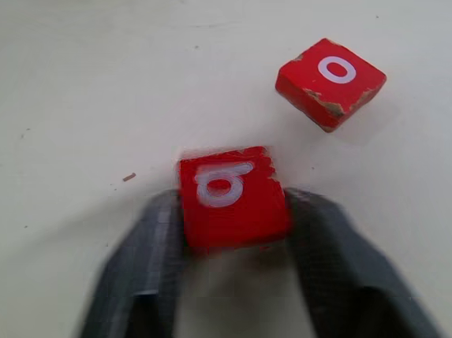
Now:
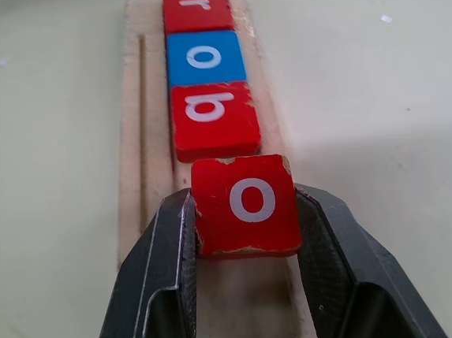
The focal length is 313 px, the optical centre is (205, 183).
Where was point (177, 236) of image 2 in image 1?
on the gripper
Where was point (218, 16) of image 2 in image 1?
out of view
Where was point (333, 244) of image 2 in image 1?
on the gripper
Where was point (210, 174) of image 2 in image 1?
moved
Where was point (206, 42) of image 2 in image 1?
out of view
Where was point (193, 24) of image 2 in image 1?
out of view
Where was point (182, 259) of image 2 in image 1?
on the gripper
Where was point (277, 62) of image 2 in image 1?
out of view
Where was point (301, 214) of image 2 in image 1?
on the gripper
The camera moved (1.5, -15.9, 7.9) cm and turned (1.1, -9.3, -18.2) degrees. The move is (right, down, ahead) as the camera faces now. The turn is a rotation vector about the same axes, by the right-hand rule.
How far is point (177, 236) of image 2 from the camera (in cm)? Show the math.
In image 1: it moves with the camera, so can't triangulate
Estimated depth: about 7.2 cm
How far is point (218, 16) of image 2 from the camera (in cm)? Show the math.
In image 1: out of view, so can't triangulate
Estimated depth: about 14.2 cm
